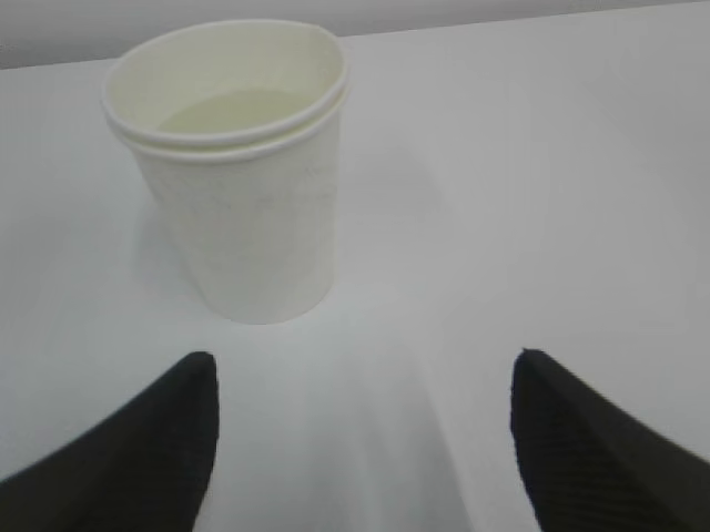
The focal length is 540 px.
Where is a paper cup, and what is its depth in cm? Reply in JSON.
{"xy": [245, 196], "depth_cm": 15.0}
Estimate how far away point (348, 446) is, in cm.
16.6
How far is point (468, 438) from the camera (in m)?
0.168
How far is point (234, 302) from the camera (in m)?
0.191
